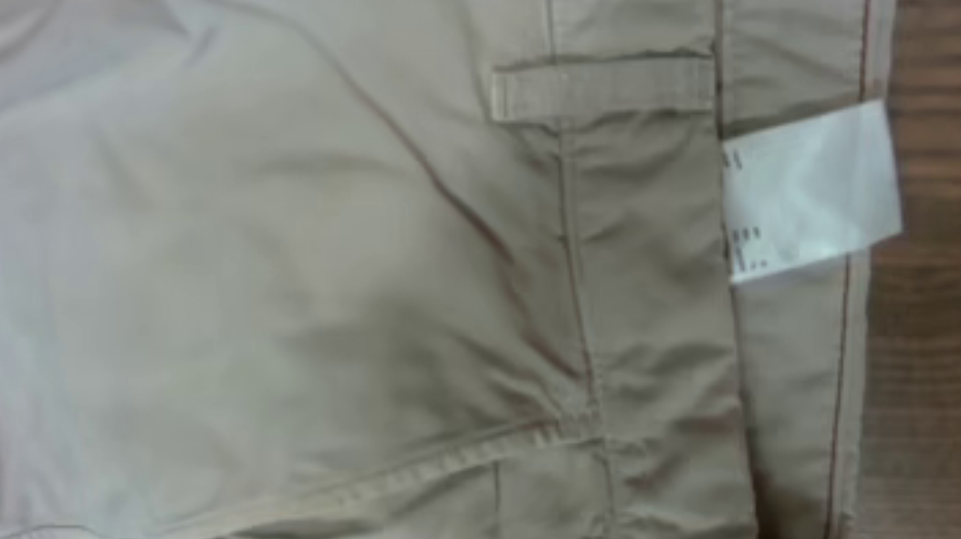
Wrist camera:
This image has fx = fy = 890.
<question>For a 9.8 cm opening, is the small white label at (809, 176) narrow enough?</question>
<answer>yes</answer>
